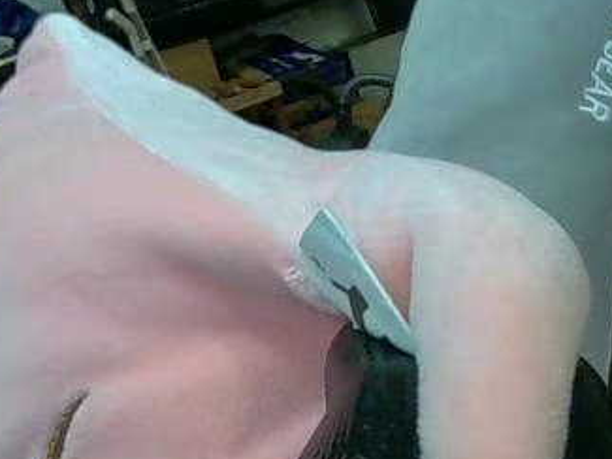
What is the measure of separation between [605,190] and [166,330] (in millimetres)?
424

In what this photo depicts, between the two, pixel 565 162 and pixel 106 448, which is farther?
pixel 565 162

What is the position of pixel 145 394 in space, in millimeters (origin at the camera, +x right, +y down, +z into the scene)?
(-25, 27, 126)

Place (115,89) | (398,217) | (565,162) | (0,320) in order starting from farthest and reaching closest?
(565,162) > (115,89) > (0,320) > (398,217)

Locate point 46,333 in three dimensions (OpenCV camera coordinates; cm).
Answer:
(-4.6, 1.9, 14.2)

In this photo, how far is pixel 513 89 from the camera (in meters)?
0.519

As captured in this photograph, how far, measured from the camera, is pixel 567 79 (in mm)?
513

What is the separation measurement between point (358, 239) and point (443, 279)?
0.014 meters

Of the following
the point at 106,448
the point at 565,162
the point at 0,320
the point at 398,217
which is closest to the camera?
the point at 398,217

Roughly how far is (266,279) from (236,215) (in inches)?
0.43

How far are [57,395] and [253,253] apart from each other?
45 millimetres

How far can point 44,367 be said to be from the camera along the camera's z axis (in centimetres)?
13.8

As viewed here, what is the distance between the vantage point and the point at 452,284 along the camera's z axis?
2.58 inches

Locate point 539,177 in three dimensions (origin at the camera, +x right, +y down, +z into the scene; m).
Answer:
(0.153, -0.033, 0.492)

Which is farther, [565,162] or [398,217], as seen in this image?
[565,162]

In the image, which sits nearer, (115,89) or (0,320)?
(0,320)

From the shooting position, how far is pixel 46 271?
0.148m

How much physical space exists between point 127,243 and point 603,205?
41.9cm

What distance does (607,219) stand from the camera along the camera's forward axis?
488mm

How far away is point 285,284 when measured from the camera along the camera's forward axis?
114 mm

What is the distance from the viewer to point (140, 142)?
15.4cm

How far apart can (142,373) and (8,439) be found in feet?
0.092

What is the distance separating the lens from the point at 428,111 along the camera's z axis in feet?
1.787
